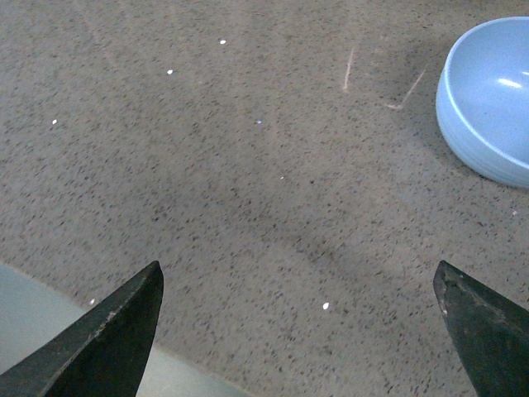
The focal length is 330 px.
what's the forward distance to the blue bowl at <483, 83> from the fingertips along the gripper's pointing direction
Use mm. 219 mm
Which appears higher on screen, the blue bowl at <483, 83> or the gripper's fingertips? the blue bowl at <483, 83>
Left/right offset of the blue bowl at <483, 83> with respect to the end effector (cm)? 18.2 cm right
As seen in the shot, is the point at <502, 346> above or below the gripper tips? below
